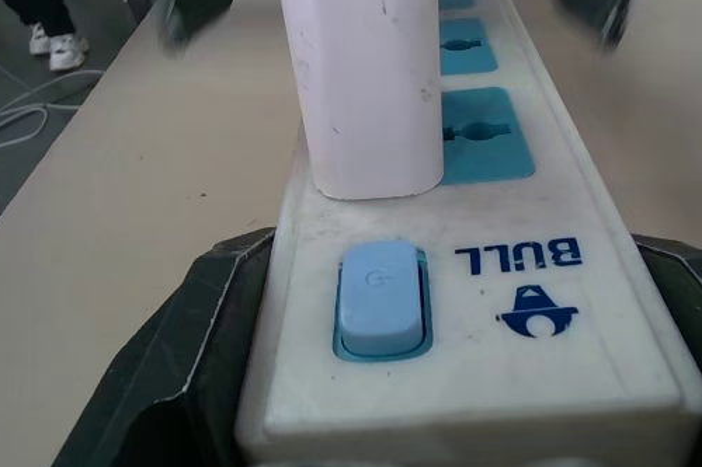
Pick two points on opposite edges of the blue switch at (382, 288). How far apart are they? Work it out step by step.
Real size ≈ 1.7 cm
Edge pixels: (382, 241), (382, 361)
Apparent size = 361 − 241 = 120 px
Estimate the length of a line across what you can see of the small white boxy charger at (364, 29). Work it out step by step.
Real size ≈ 2.2 cm
Edge pixels: (287, 36), (439, 24)
Apparent size = √((439 − 287)² + (36 − 24)²) = 152 px
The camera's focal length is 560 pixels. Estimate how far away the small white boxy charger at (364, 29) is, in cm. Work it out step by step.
Distance from the camera = focal length × real size ÷ apparent size = 560 × 2.2 ÷ 152 = 8.1 cm
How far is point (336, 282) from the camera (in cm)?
7.8
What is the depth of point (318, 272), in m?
0.080
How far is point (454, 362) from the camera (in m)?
0.068
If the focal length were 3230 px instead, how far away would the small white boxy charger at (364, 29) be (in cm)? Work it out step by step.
Distance from the camera = focal length × real size ÷ apparent size = 3230 × 2.2 ÷ 152 = 46.8 cm
